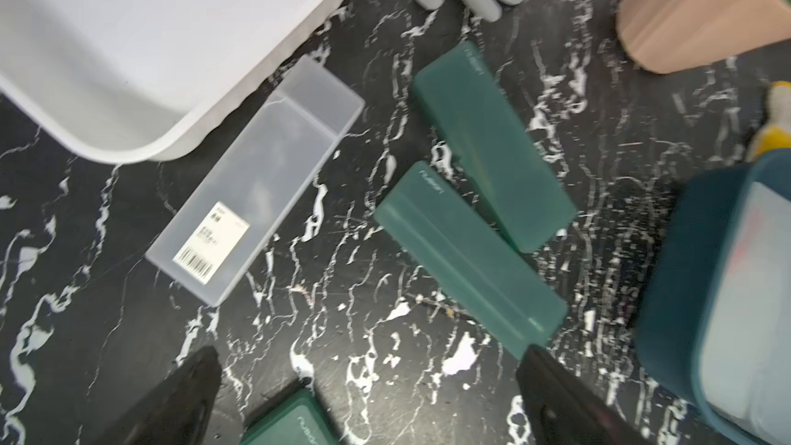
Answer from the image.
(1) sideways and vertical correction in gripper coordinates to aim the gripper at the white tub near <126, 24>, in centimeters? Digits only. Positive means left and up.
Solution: (+22.4, +8.7)
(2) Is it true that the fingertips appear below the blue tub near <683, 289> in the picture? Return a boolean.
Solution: True
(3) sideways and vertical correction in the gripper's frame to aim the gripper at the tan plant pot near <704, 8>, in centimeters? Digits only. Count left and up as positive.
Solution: (-28.6, +9.8)
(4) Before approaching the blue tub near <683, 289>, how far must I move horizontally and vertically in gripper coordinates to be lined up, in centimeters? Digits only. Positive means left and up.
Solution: (-28.8, -11.8)
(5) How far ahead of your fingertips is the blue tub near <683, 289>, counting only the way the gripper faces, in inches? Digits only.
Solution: 5.9
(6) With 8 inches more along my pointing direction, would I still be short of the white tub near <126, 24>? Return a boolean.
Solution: True
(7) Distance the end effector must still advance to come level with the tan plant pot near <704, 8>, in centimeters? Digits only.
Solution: 23.7
